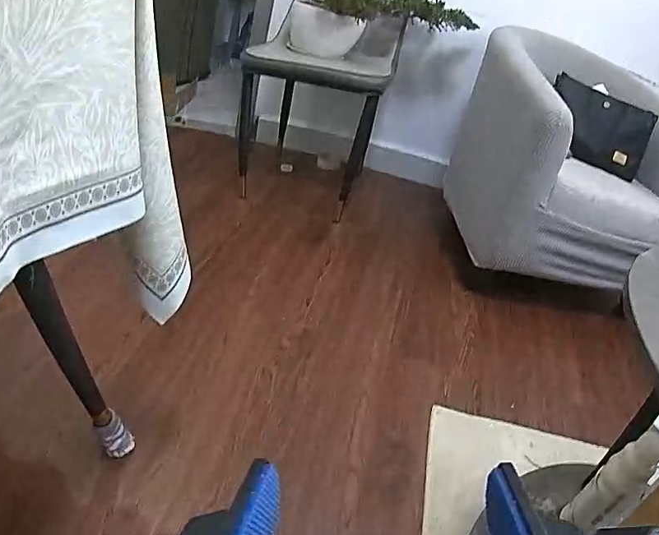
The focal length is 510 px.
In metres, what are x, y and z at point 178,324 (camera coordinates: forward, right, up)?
(0.996, -0.310, -0.108)

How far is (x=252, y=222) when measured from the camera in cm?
138.3

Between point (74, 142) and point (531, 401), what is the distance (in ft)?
3.130

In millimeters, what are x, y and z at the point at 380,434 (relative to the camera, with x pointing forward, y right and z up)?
(844, 87, -290)

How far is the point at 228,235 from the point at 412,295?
0.499 meters

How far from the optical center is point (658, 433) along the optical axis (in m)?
0.483

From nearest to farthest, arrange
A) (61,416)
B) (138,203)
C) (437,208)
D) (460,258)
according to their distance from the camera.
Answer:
(138,203) → (61,416) → (460,258) → (437,208)

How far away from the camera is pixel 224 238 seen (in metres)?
1.295

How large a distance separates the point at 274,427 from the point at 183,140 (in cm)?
135.0

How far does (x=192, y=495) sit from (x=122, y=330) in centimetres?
40.3

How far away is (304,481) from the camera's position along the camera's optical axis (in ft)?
2.434

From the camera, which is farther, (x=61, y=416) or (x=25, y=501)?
(x=61, y=416)

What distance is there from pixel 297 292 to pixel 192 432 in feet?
1.467

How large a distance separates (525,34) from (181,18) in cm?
175.3

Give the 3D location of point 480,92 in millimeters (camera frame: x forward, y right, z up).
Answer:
(1249, 387, 477)

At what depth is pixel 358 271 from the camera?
4.147 feet

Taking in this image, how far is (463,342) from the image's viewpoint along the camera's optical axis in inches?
43.24

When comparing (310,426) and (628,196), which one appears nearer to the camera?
(310,426)

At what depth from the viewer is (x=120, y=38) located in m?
0.369

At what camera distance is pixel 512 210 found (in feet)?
3.601

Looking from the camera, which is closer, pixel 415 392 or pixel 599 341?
pixel 415 392

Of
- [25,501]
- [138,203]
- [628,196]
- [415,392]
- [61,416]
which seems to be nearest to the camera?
[138,203]

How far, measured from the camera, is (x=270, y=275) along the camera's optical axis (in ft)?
3.903
